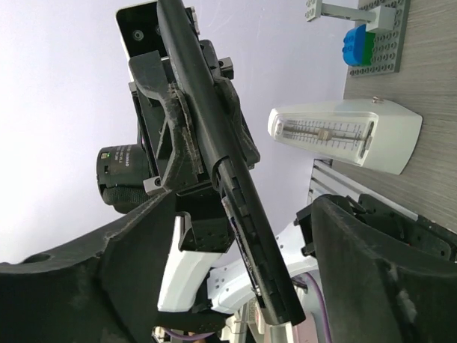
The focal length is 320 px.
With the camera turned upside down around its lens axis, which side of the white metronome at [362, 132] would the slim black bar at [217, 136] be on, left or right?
right
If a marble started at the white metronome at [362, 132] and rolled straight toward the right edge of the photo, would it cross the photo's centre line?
no
